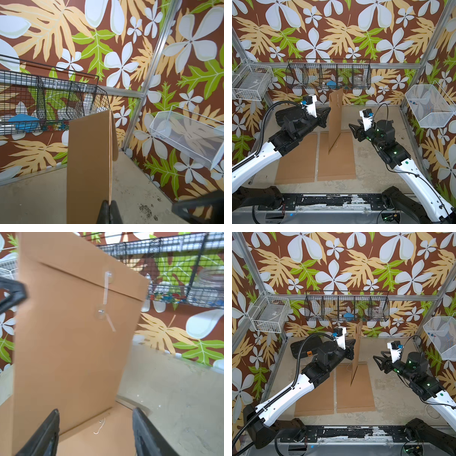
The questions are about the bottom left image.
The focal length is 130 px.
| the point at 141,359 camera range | 59.0 cm |
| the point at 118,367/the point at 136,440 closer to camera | the point at 136,440 |
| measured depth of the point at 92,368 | 24.9 cm |
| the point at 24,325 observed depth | 13.5 cm |
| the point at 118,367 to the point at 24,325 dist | 22.8 cm |
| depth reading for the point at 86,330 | 20.3 cm |
